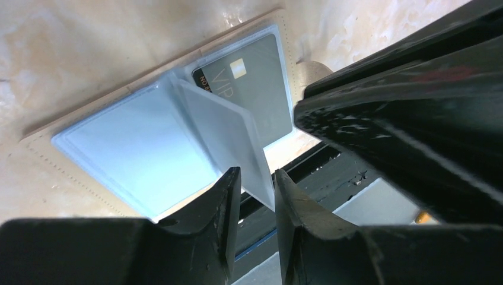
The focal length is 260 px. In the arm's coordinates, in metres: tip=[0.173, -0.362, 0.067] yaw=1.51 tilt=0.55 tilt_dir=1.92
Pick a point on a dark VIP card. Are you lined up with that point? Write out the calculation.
Dark VIP card: pixel (255, 89)
Spot straight below the gripper: (255, 175)
Error right in the picture ≈ 0.025 m
Error up in the picture ≈ 0.029 m
Picture right, in the arm's axes = (cos(yaw), sin(yaw)) = (cos(1.51), sin(1.51)) = (0.061, 0.998)
Picture up, in the arm's axes = (-sin(yaw), cos(yaw)) = (-0.998, 0.061)
Move = error right · picture right + error up · picture up = 0.025 · (0.061, 0.998) + 0.029 · (-0.998, 0.061) = (-0.027, 0.027) m
Target = tip + move = (0.173, -0.362) + (-0.027, 0.027) = (0.146, -0.335) m
Distance to move = √((-0.027)² + 0.027²) = 0.038 m
Lined up (within 0.02 m)? 0.038 ≥ 0.02, so no
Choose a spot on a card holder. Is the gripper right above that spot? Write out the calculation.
Card holder: pixel (127, 145)
Spot straight below the gripper: (255, 175)
Error right in the picture ≈ -0.061 m
Error up in the picture ≈ 0.009 m
Picture right, in the arm's axes = (cos(yaw), sin(yaw)) = (cos(1.51), sin(1.51)) = (0.061, 0.998)
Picture up, in the arm's axes = (-sin(yaw), cos(yaw)) = (-0.998, 0.061)
Move = error right · picture right + error up · picture up = -0.061 · (0.061, 0.998) + 0.009 · (-0.998, 0.061) = (-0.013, -0.060) m
Target = tip + move = (0.173, -0.362) + (-0.013, -0.060) = (0.160, -0.422) m
Distance to move = √((-0.013)² + (-0.060)²) = 0.061 m
Lined up (within 0.02 m)? 0.061 ≥ 0.02, so no
